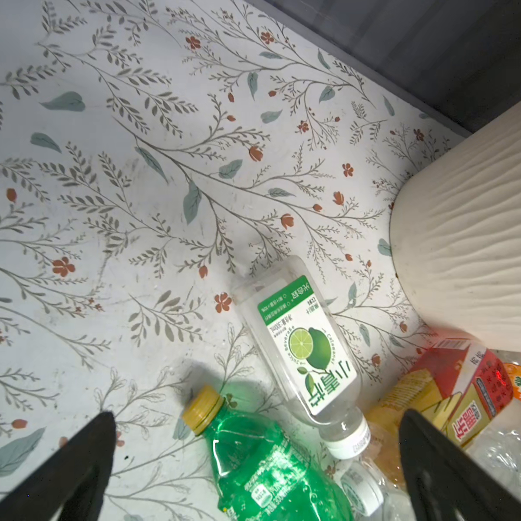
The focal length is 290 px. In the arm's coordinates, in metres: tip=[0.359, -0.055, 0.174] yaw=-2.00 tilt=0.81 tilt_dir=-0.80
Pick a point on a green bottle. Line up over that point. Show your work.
Green bottle: at (271, 483)
Where the gripper would land: (184, 381)
Gap right in the picture ≈ 0.060 m
Gap up in the picture ≈ -0.063 m
Picture right, in the arm's axes = (cos(yaw), sin(yaw)) = (cos(-2.00), sin(-2.00)) = (-0.416, -0.909)
Picture up, in the arm's axes = (-sin(yaw), cos(yaw)) = (0.909, -0.416)
Move = gap right × picture right + gap up × picture up = 0.060 × (-0.416, -0.909) + (-0.063) × (0.909, -0.416) = (-0.082, -0.028) m
Target = tip + move = (0.359, -0.055) + (-0.082, -0.028) = (0.277, -0.083) m
Length of the move = √((-0.082)² + (-0.028)²) = 0.087 m
Lined up before the move (within 0.02 m)? 0.087 ≥ 0.02, so no
